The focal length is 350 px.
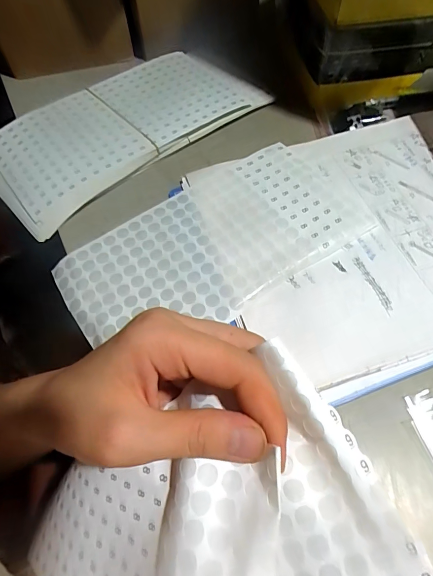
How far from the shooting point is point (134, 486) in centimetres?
19.6

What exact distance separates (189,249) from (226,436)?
14.9cm

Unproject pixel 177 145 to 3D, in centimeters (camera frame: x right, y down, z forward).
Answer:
(-3.7, -13.4, 33.3)

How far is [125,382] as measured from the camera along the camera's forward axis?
0.160m

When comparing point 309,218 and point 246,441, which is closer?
point 246,441

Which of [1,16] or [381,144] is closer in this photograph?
[381,144]

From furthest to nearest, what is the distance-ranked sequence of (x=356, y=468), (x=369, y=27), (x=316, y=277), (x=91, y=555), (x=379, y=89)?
(x=379, y=89) > (x=369, y=27) > (x=316, y=277) > (x=91, y=555) > (x=356, y=468)

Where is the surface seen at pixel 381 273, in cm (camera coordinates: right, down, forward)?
(11.9, -1.0, 25.4)

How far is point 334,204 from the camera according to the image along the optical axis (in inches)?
10.83

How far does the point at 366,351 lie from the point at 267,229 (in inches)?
4.43

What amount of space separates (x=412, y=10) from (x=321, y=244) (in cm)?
20.8

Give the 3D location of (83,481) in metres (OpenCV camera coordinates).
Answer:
(-0.084, 0.122, 0.222)

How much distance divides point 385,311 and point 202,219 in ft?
0.498

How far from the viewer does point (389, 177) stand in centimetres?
29.8

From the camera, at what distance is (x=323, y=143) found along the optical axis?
323mm

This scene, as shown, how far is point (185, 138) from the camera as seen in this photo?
33.1 cm

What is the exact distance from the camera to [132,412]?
0.153m

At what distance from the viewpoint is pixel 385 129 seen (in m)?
0.326

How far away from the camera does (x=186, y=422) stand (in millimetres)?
160

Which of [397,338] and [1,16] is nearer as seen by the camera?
[397,338]

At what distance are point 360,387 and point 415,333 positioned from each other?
0.173ft

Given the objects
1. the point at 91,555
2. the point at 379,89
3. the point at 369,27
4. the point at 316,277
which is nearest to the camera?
the point at 91,555

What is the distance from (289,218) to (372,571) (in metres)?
0.216
